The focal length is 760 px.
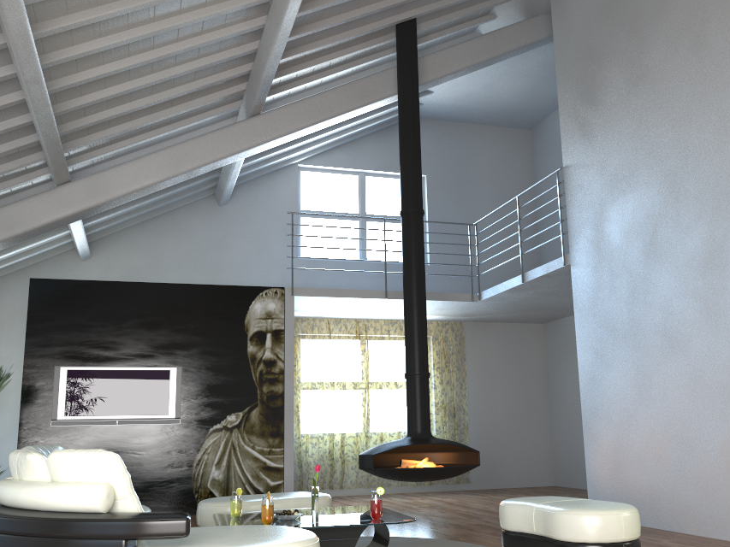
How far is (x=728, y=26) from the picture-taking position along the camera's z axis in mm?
5706

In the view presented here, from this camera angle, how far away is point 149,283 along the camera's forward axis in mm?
8812

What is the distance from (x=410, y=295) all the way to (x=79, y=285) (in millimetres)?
3845

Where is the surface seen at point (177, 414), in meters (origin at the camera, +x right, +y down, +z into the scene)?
(-2.10, 1.58, 8.54)

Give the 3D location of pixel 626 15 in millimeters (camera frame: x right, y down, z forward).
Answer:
(2421, -2392, 6988)

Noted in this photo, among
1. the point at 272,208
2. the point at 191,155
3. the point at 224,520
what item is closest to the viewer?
the point at 224,520

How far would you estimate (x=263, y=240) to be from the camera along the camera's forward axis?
1102cm

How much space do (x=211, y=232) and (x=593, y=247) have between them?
562cm

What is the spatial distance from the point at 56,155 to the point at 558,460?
27.3ft

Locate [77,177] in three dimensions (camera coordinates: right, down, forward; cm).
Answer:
(-295, -99, 786)

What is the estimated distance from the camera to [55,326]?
27.7 feet

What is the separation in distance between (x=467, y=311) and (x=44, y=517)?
7.94m

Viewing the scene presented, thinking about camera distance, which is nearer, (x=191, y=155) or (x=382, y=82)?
(x=191, y=155)

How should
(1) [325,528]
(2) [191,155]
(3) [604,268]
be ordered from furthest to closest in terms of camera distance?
(2) [191,155] > (3) [604,268] > (1) [325,528]

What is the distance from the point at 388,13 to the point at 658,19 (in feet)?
8.57

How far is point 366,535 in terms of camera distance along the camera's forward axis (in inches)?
249

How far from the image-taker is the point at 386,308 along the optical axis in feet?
33.8

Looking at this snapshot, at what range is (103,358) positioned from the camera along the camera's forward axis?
27.9 feet

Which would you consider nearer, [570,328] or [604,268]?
[604,268]

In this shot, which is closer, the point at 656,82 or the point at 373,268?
the point at 656,82

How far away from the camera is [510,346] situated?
11.8 m

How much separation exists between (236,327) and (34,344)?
218 centimetres

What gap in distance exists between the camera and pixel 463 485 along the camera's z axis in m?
11.1
